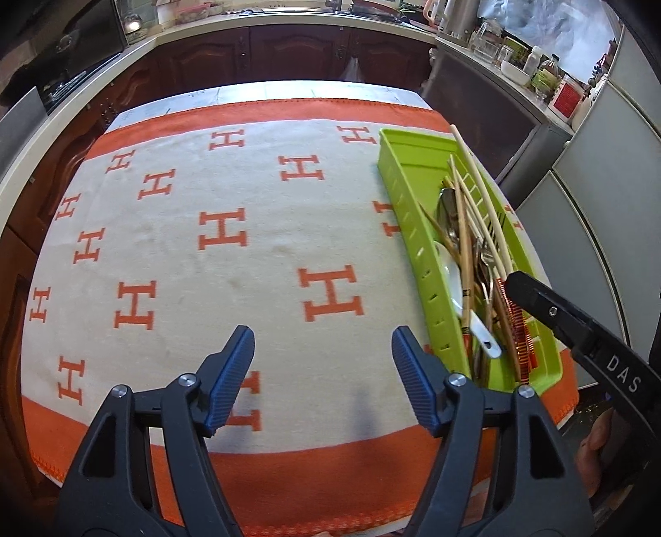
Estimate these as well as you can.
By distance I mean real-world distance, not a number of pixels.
The distance from point x=137, y=388 to point x=175, y=219 is 6 inches.
The image puts point x=137, y=388 at a depth of 6 inches.
Relative to the camera, point x=459, y=78 sits at a depth of 26 inches.
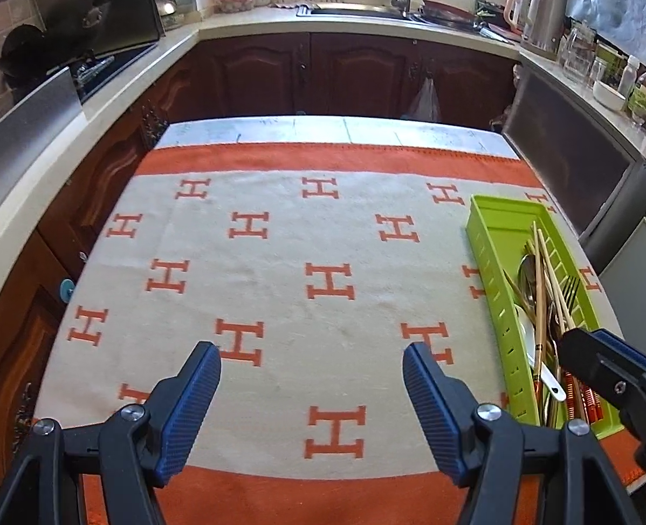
The distance from point x=500, y=231 to point x=453, y=96 is 33 inches.
The image puts point x=141, y=329 at a depth of 11 inches.
Relative to the camera, point x=500, y=231 sits at a depth of 15 inches.
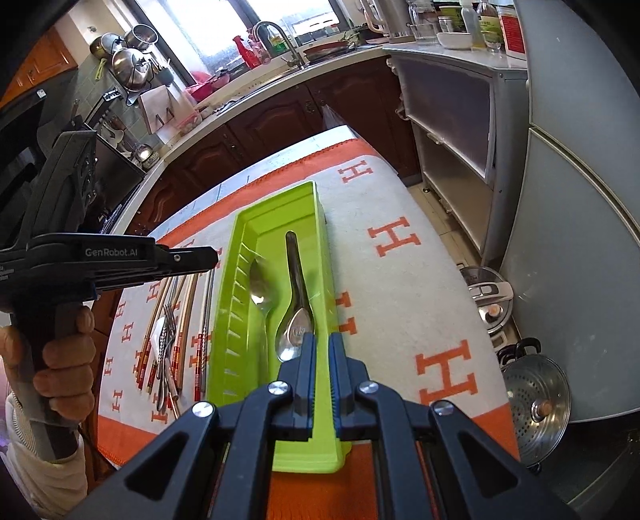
The distance from point x=373, y=324 to point x=439, y=139 is 29 inches.
The image puts point x=387, y=154 at a depth of 41 inches.
Relative to the camera, point x=209, y=374 sits at a depth of 8 inches.
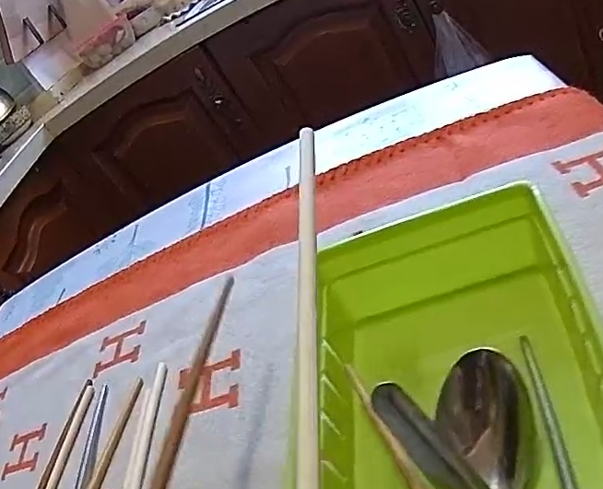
The distance from point x=130, y=24 to point x=220, y=67 is 18 inches.
The image puts point x=220, y=67 at a depth of 39 inches.
Relative to the camera, point x=130, y=24 sits at a depth of 51 inches.
